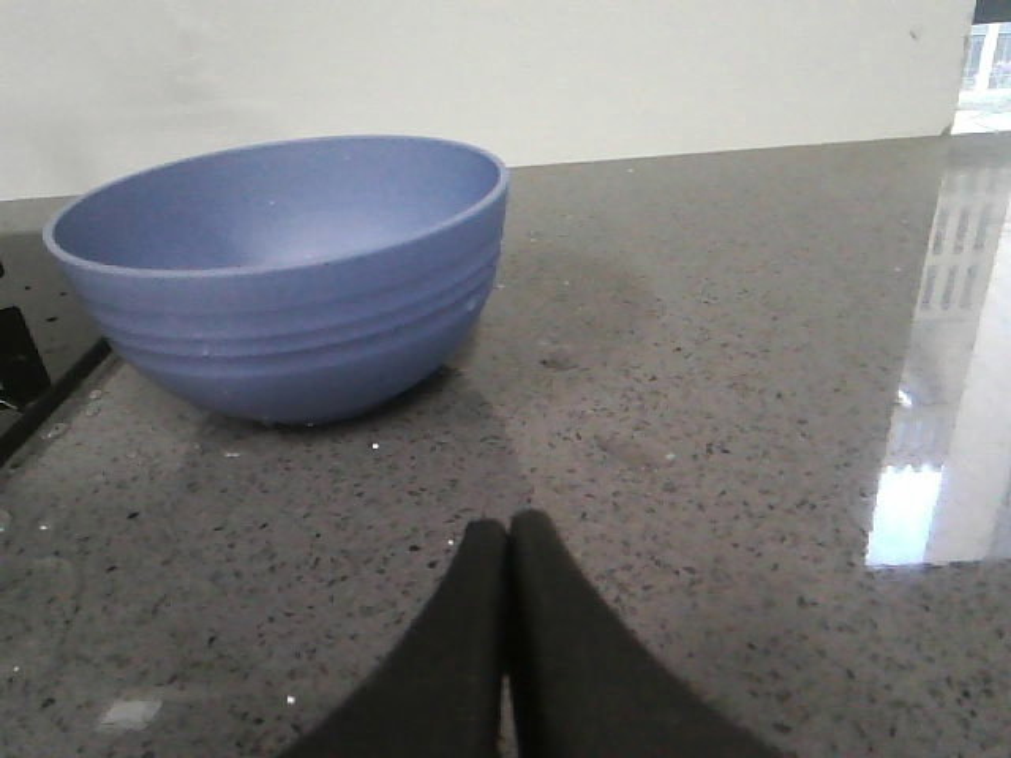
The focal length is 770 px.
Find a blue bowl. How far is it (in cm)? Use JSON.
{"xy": [289, 283], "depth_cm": 20.0}
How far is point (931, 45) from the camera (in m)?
0.532
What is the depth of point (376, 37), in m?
0.526
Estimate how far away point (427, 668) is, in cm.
7.5
